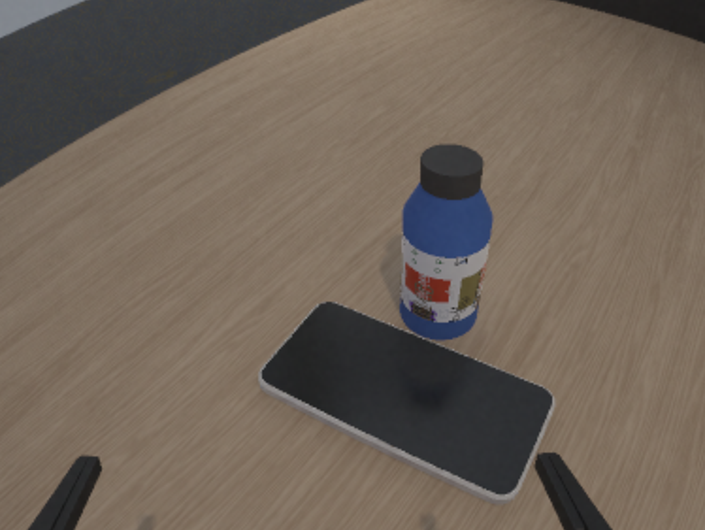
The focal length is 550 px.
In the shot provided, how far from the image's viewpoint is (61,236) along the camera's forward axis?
39.9cm

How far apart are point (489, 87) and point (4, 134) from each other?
7.438 ft

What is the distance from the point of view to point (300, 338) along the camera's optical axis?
0.990ft

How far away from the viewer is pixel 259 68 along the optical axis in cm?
63.0

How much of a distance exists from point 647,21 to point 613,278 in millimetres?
697

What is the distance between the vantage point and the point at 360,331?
304 mm

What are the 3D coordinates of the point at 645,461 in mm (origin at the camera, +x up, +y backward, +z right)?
(-96, -242, 150)

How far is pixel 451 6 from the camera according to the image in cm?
81.5

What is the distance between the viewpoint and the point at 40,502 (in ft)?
0.759

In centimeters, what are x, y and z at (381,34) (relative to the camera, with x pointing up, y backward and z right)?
(31.1, -70.6, 4.3)

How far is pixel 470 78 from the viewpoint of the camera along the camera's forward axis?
23.02 inches

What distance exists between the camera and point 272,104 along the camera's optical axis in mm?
548
